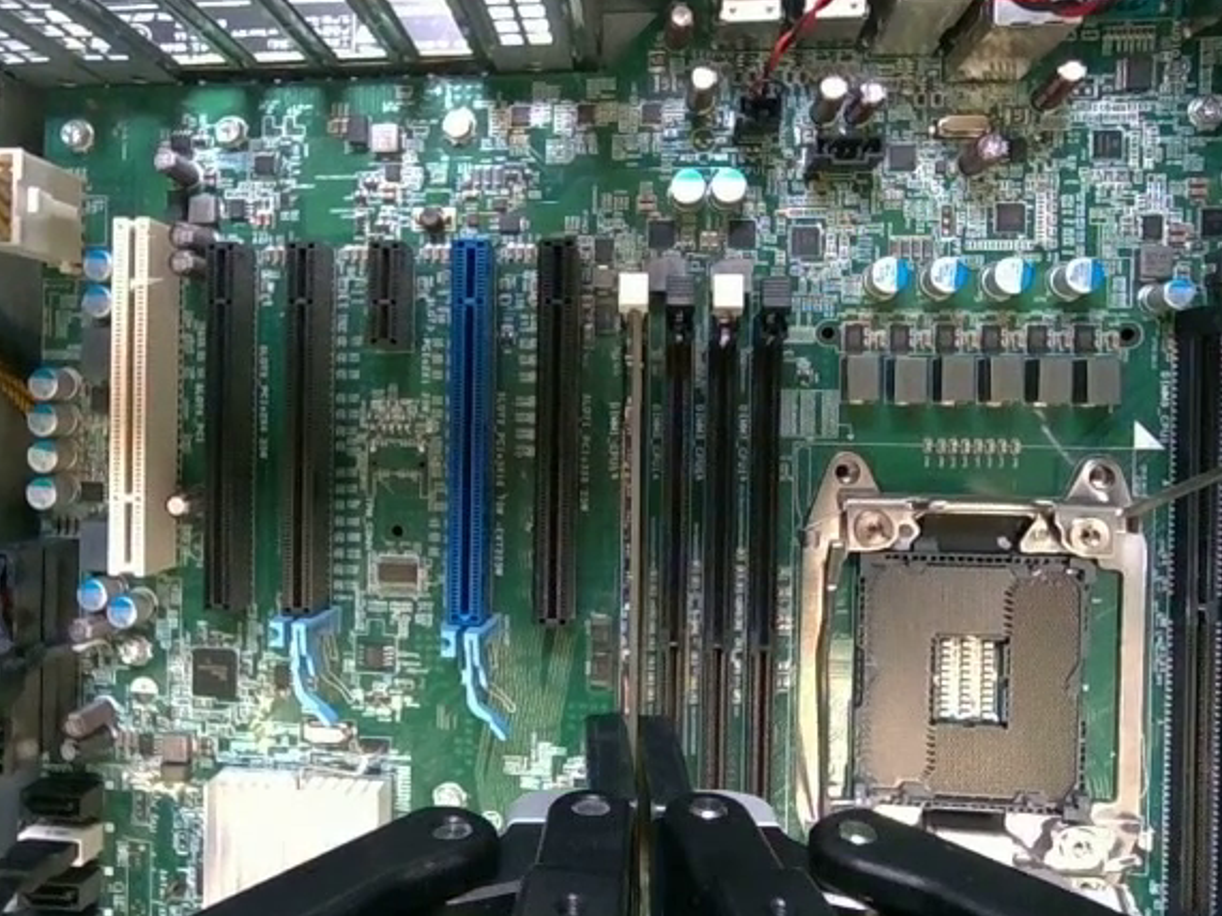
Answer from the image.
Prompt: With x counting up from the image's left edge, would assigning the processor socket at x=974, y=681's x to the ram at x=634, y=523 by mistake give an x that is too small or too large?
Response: too large

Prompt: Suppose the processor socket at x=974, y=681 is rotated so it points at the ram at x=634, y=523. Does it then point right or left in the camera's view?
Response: left

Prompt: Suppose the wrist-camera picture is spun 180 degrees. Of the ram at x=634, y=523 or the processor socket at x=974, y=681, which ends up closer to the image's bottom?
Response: the ram

